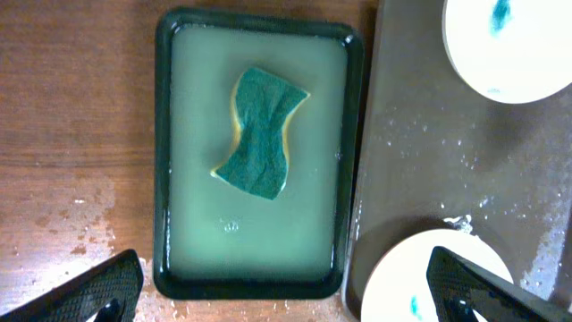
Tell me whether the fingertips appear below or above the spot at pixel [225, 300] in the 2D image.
above
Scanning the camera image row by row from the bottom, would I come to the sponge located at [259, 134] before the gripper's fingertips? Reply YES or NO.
NO
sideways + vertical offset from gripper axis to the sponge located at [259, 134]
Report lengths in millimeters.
left: 28 mm; down: 36 mm
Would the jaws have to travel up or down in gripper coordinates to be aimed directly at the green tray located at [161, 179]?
down
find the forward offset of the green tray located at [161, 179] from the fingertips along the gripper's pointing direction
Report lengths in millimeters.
approximately 178 mm
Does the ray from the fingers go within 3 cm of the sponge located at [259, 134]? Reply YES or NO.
NO
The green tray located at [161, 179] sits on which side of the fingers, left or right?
left
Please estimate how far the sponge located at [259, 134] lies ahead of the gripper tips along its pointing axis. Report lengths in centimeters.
approximately 21.5 cm
